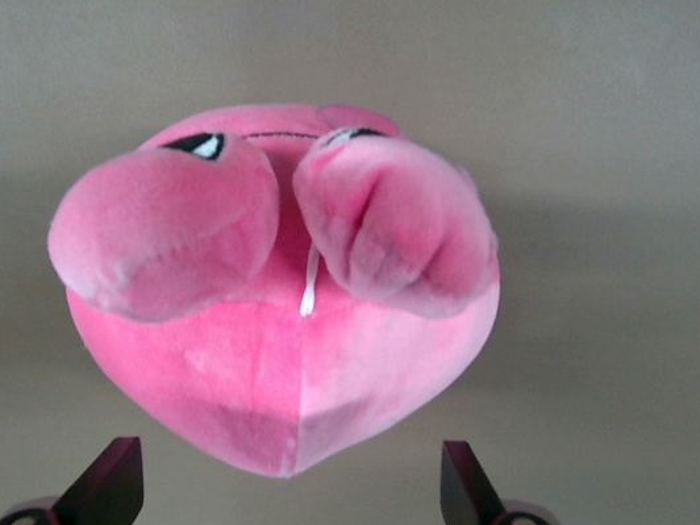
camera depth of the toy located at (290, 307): 6.0 inches
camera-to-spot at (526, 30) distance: 10.5 inches
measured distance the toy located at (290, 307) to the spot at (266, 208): 1.6 inches
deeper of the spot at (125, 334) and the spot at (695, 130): the spot at (695, 130)
